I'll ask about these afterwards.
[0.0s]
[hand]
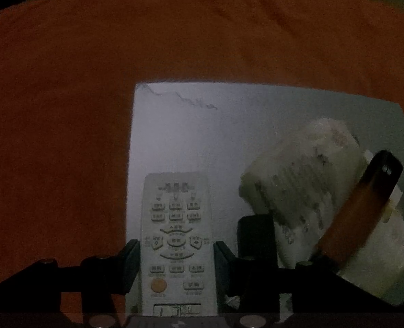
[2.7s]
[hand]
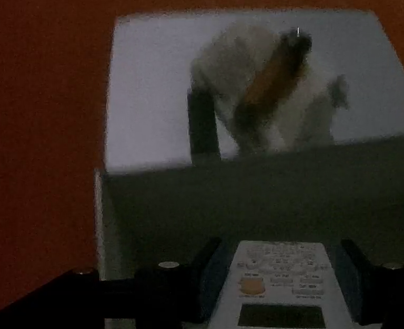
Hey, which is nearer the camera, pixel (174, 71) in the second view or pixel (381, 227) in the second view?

Pixel (381, 227) in the second view.

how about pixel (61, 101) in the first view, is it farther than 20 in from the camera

no

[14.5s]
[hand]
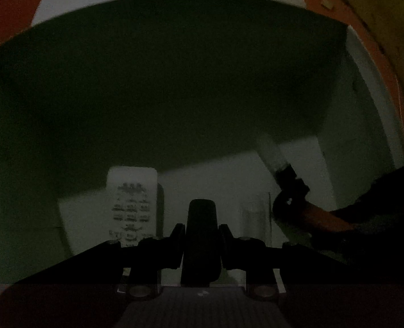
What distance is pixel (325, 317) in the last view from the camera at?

It's about 1.6 in away.

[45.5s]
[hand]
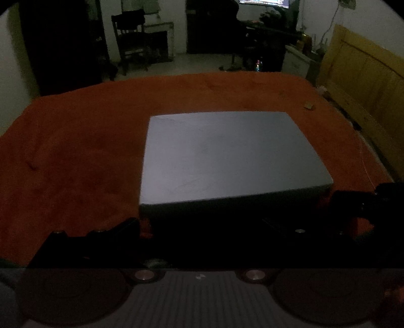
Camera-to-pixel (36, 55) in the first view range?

It's about 12.0 in away.

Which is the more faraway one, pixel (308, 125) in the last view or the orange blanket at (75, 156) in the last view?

Pixel (308, 125) in the last view, it's more distant.

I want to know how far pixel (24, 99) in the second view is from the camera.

Pixel (24, 99) in the second view sits about 17.6 in away.

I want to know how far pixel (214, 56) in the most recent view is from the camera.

121.7 in or so.

